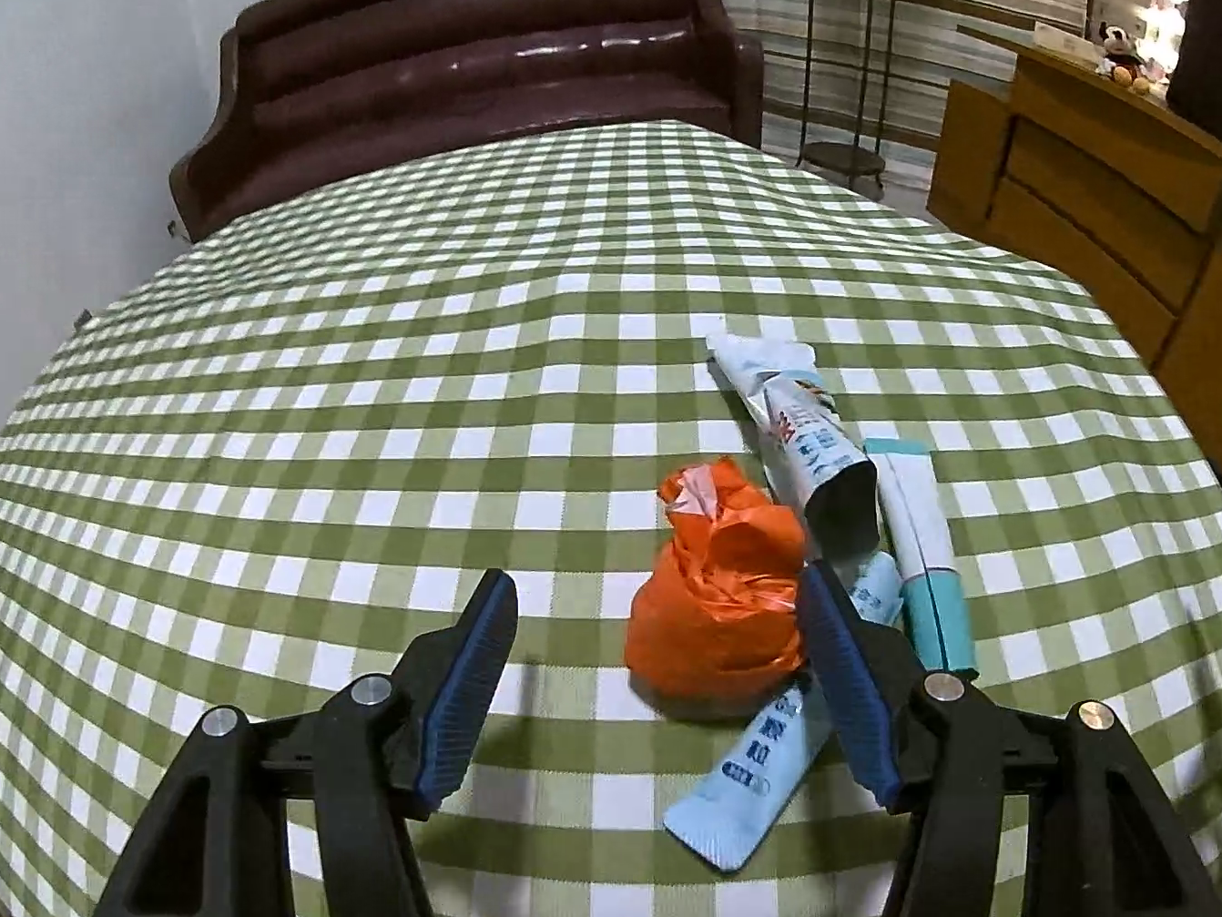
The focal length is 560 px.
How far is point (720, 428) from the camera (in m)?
0.194
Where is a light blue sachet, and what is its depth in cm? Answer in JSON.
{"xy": [753, 765], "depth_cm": 11.0}
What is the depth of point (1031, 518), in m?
0.161
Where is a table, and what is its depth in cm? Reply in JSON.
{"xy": [373, 392], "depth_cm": 21.3}
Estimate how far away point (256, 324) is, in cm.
25.7
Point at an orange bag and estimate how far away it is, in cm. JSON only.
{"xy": [721, 602], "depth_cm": 11.2}
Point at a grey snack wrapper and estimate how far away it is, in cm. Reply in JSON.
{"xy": [807, 437], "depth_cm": 14.8}
